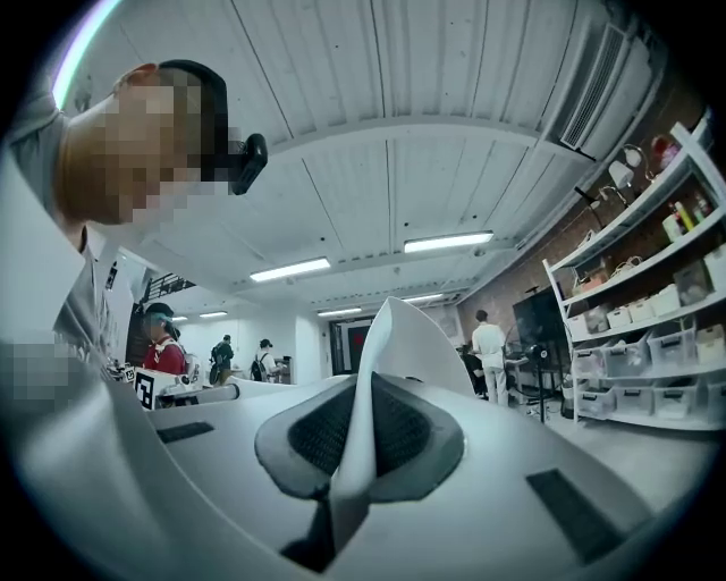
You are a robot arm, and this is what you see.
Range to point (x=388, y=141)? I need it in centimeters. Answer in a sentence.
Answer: Looking through the camera, point (x=388, y=141) is about 116.6 cm away.
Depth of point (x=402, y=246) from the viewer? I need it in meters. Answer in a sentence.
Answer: From the lens, point (x=402, y=246) is about 2.731 m away.
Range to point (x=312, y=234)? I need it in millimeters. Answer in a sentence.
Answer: Point (x=312, y=234) has a depth from the camera of 2196 mm.
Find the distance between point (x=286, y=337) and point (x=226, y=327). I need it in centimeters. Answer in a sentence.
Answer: distance from point (x=286, y=337) to point (x=226, y=327) is roughly 210.4 cm
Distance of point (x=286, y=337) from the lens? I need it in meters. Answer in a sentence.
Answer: Point (x=286, y=337) lies at roughly 3.900 m from the camera.
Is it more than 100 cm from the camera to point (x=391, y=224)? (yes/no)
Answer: yes
